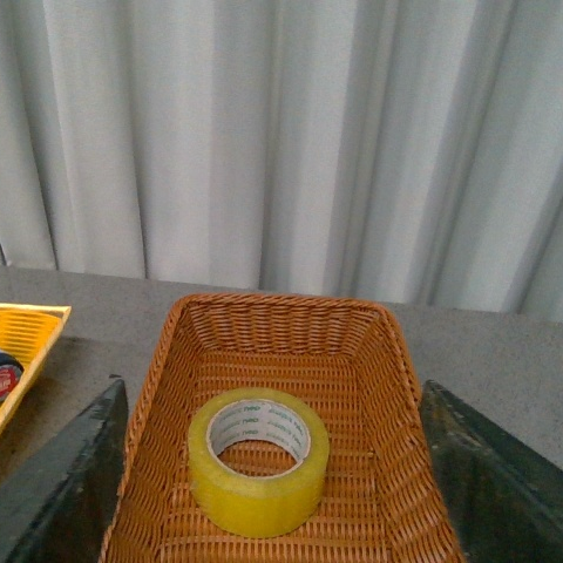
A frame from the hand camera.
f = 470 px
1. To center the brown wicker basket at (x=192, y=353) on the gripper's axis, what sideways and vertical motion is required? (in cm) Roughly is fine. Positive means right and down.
(-5, 25)
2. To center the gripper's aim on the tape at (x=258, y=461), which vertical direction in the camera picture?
down
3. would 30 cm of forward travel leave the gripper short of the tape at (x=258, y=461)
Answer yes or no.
no
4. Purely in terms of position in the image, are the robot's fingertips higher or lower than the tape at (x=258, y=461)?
higher
